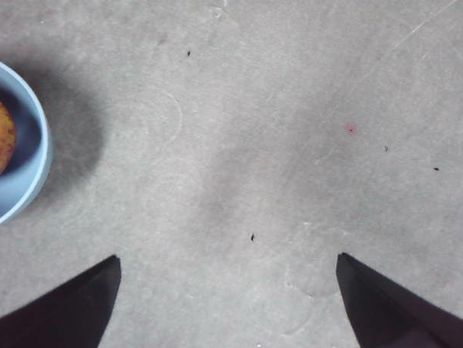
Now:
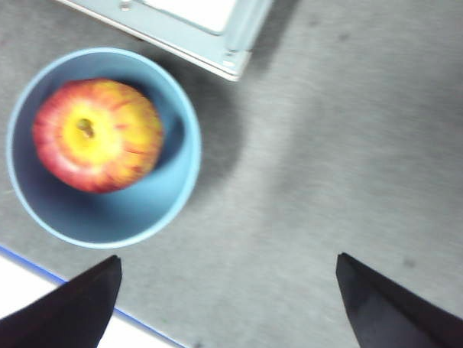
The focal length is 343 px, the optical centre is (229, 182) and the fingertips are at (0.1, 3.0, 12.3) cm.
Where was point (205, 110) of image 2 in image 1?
[64, 113]
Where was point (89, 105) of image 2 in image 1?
out of view
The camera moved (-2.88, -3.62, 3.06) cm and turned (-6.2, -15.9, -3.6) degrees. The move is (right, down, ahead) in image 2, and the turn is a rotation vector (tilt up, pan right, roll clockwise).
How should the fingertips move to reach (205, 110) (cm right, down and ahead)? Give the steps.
In image 1: (64, 113)
Lens distortion: small
Corrected for the turn = (64, 113) rotated by (6.2, 15.9, 3.6) degrees = (172, 74)
Disparity in y = 74 - 110 = -36 px
Pixels from centre = 74 - 182 = -108 px
Depth = (focal length * move down - pixels from centre * move ahead) / disparity = (343 * (-3.62) - (-108) * 3.06) / (-36) = (-1241.66 - (-330.48)) / (-36) = -911.18 / (-36) = 25.3 cm
Right of the camera = (x - centre x) * depth / focal length = (205 - 229) * 25.3 / 343 = -1.8 cm
Down from the camera = (y - centre y) * depth / focal length = (110 - 182) * 25.3 / 343 = -5.3 cm
Offset = (right, down, depth) - fingertips = (-1.8, -5.3, 25.3) - (0.1, 3.0, 12.3) = (-1.9, -8.3, 13.0) cm
If I closed now, would that point be between the fingertips? no
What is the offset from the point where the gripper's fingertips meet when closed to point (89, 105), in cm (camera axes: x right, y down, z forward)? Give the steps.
In image 1: out of view, so can't triangulate
Estimated depth ≈ 19.8 cm
Right of the camera = (x - centre x) * depth / focal length = (89 - 229) * 19.8 / 343 = -8.1 cm
Down from the camera = (y - centre y) * depth / focal length = (105 - 182) * 19.8 / 343 = -4.4 cm
Offset = (right, down, depth) - fingertips = (-8.1, -4.4, 19.8) - (0.1, 3.0, 12.3) = (-8.2, -7.4, 7.5) cm
If I closed now, would that point be between the fingertips? no
